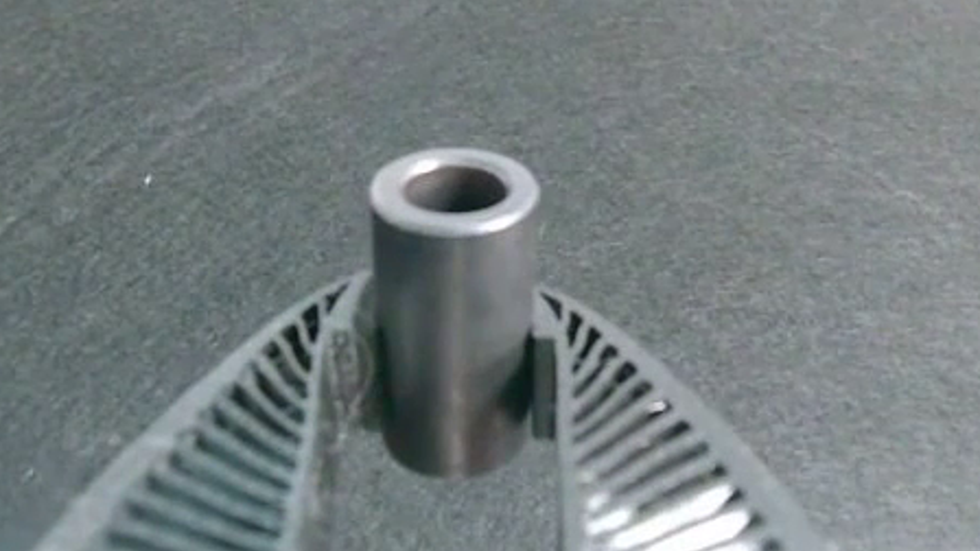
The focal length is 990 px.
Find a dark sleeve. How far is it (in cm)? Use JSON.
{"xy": [449, 263], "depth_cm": 11.2}
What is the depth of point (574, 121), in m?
0.292
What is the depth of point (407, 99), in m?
0.286
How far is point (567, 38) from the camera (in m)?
0.317
